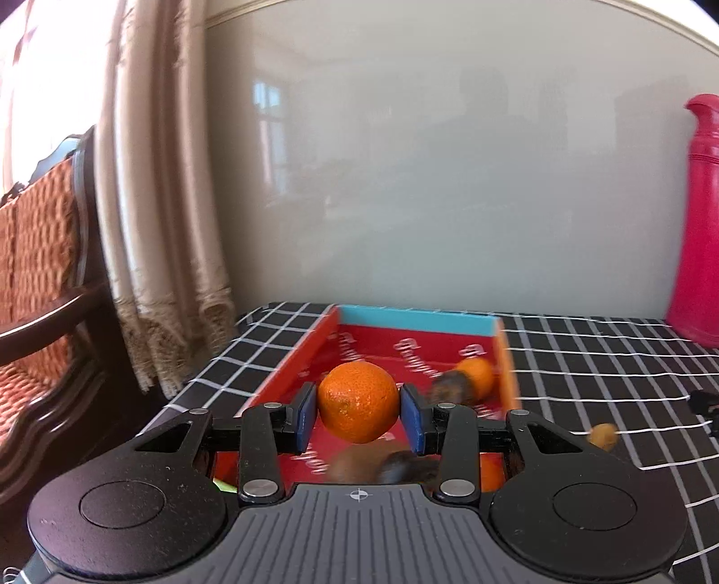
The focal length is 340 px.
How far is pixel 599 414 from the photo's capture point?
244 millimetres

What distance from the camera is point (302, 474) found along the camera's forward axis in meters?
0.22

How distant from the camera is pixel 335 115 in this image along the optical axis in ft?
1.47

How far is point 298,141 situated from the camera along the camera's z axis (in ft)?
1.57

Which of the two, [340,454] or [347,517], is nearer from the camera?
[347,517]

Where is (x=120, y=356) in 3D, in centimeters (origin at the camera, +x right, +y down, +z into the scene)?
(-46.5, 8.9, 52.9)

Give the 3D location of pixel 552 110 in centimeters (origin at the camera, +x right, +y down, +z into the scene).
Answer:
(28.2, -29.1, 36.4)

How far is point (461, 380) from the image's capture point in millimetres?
256

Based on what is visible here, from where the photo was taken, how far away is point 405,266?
0.51 metres

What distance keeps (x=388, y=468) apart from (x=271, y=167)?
0.50 meters

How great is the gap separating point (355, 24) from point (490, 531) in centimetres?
58.6

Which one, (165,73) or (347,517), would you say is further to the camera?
(165,73)

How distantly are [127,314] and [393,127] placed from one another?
20.15 inches

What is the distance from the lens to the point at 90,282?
484 mm

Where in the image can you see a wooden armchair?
(45,291)

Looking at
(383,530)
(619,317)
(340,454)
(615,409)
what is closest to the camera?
(383,530)

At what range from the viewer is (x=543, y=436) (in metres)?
0.08

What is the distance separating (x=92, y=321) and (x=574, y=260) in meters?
0.83
